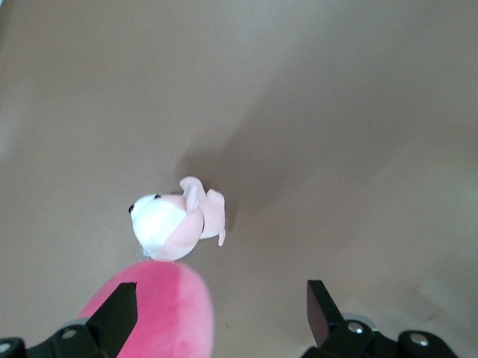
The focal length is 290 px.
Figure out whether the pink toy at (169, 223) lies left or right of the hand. Left
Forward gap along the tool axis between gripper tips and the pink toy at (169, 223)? Around 25.3 centimeters
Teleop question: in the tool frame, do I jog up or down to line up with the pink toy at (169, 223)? Down
